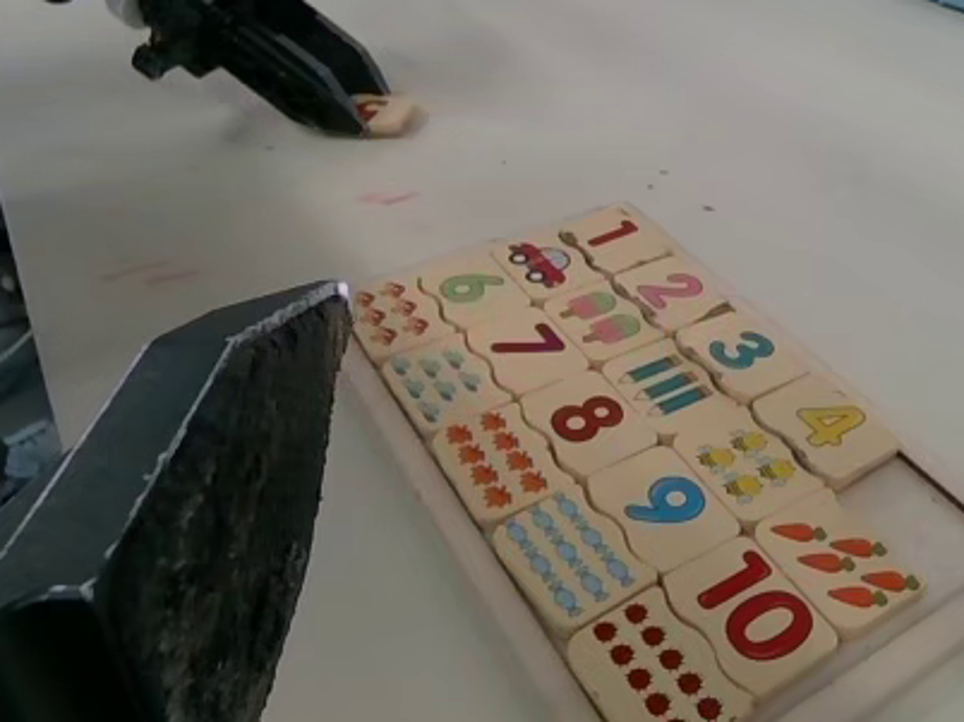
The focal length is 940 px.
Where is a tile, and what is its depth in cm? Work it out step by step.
Pixel: (655, 682)
Edge pixels: (604, 719), (706, 640)
Size in the image = √((706 - 604)² + (719 - 640)²) = 129 px
Real size ≈ 2.9 cm
Depth = focal length × real size / size in the image = 940 × 2.9 / 129 = 21.1 cm
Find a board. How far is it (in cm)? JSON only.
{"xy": [691, 449], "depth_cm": 26.0}
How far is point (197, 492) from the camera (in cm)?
6.6
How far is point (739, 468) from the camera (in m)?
0.255
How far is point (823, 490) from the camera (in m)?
0.249
